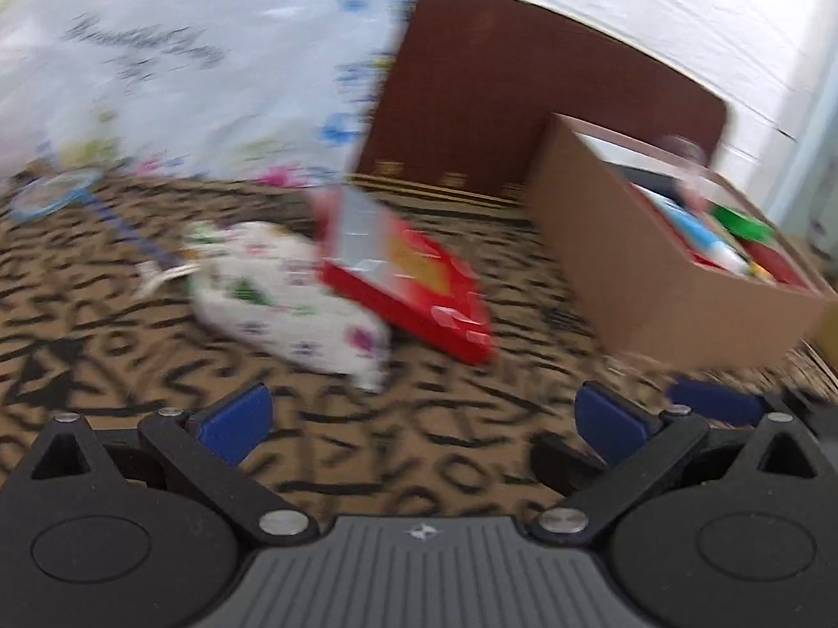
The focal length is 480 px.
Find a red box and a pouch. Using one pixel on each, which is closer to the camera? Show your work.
Red box: at (410, 277), depth ~ 31.1 cm
Pouch: at (288, 302), depth ~ 26.0 cm
Compare the depths: 26.0 < 31.1
Closer: pouch
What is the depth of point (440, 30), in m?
0.42
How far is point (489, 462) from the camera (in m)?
0.26
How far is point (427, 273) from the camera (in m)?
0.33
